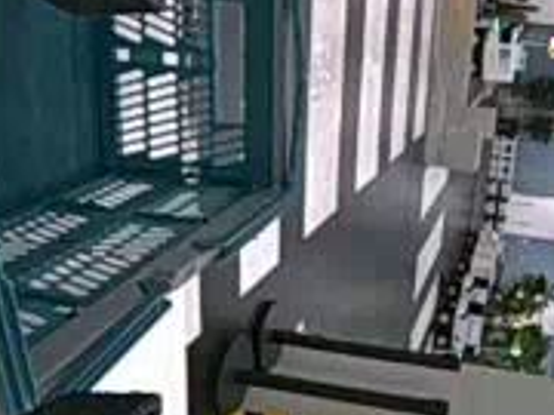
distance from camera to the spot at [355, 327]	4779 millimeters
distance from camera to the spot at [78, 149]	532 millimeters
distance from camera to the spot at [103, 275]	379 millimeters
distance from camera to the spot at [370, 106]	4330 millimeters
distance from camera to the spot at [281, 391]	2634 millimeters
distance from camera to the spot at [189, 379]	2466 millimeters
